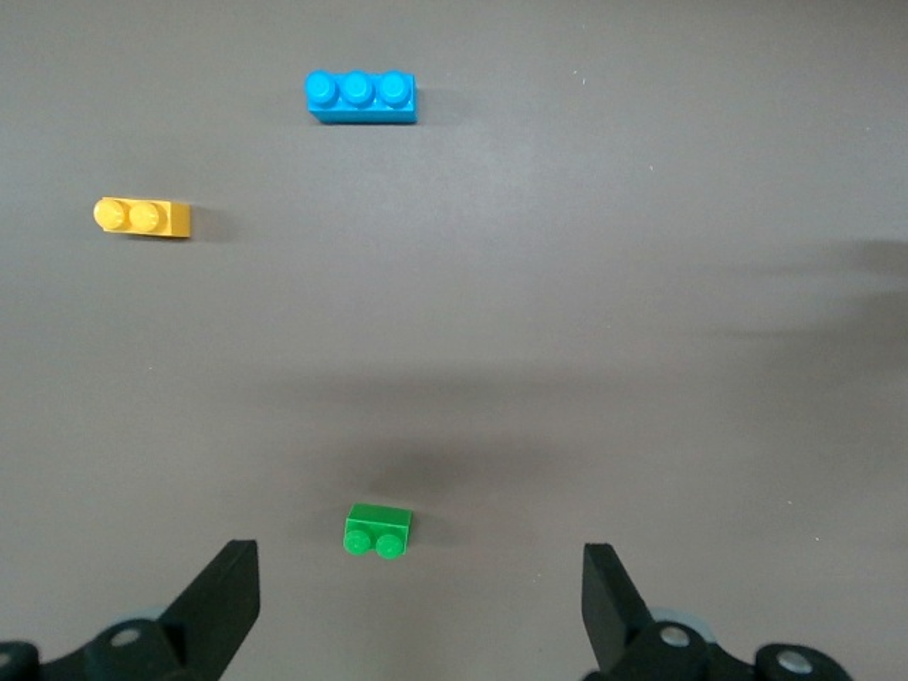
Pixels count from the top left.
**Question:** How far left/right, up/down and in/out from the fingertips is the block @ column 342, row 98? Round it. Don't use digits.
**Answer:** Left by nine centimetres, then up by twenty-five centimetres, then forward by thirty-four centimetres.

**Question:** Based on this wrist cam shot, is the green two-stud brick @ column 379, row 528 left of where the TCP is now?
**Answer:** Yes.

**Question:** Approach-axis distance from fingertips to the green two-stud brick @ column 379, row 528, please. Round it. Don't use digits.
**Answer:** Thirty-six centimetres.

